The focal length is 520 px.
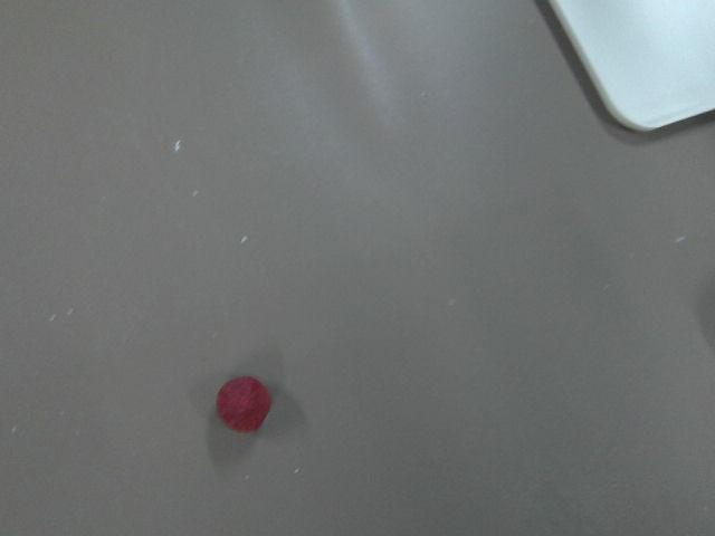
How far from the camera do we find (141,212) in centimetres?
35.4

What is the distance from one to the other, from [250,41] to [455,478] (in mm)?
363

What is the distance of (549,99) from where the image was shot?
0.467 m

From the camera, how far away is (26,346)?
0.314 meters

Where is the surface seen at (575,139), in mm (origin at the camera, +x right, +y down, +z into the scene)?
(193, -117, 460)

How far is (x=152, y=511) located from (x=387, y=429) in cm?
15.0

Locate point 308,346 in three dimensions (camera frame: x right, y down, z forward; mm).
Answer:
(-33, 51, 352)

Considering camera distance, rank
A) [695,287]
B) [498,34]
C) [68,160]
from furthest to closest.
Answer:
[498,34] > [695,287] > [68,160]

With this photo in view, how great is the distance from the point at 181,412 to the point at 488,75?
37.2 centimetres

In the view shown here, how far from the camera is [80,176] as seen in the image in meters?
0.353

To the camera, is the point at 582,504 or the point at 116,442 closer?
the point at 116,442

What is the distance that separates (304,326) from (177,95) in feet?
0.650

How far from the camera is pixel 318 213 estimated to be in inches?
15.10

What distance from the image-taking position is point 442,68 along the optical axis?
45.2 cm

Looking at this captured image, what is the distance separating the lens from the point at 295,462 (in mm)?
327

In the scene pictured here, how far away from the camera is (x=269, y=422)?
33.1cm

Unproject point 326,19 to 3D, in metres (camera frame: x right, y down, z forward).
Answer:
(-0.027, -0.213, 0.440)

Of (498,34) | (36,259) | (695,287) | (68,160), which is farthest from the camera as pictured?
(498,34)

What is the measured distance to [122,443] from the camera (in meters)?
0.309

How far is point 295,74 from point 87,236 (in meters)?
0.200

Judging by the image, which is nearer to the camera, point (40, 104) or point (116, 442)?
point (116, 442)

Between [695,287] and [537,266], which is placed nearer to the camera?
[537,266]

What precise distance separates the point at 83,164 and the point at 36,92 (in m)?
0.066
